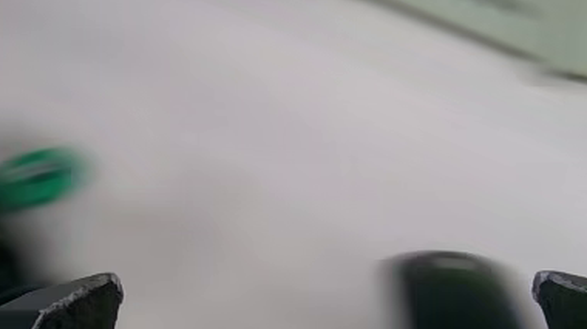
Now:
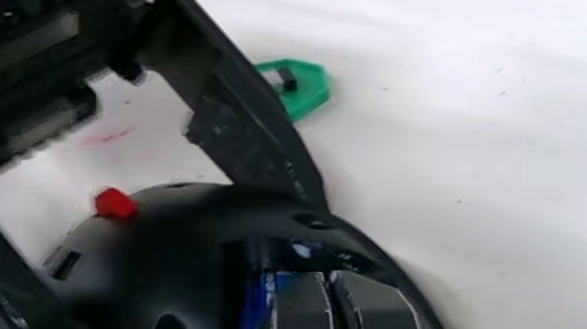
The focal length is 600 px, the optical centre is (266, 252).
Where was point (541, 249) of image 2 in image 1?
[174, 304]
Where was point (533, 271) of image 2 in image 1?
[166, 317]
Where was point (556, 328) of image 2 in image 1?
out of view
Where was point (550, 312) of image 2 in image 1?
out of view
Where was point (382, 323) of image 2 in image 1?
on the gripper
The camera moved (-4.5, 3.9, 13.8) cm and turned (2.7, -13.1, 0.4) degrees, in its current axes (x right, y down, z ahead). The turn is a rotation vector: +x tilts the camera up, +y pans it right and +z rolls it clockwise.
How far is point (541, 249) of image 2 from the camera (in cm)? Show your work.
Same point in image 1: (174, 304)
Lens distortion: small
Corrected for the turn = (174, 304) rotated by (-2.7, 13.1, -0.4) degrees = (312, 332)
Shift in x = 312 − 541 = -229 px
Pixels from centre = 312 − 266 = 46 px
Depth = (focal length × move right − pixels from centre × move ahead) / shift = (600 × (-4.5) − 46 × 13.8) / (-229) = (-2700 − 634.8) / (-229) = -3334.8 / (-229) = 14.6 cm
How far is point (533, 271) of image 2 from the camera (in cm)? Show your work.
Same point in image 1: (166, 317)
Lens distortion: small
Corrected for the turn = (166, 317) rotated by (-2.7, 13.1, -0.4) degrees = (305, 345)
Shift in x = 305 − 533 = -228 px
Pixels from centre = 305 − 266 = 39 px
Depth = (focal length × move right − pixels from centre × move ahead) / shift = (600 × (-4.5) − 39 × 13.8) / (-228) = (-2700 − 538.2) / (-228) = -3238.2 / (-228) = 14.2 cm
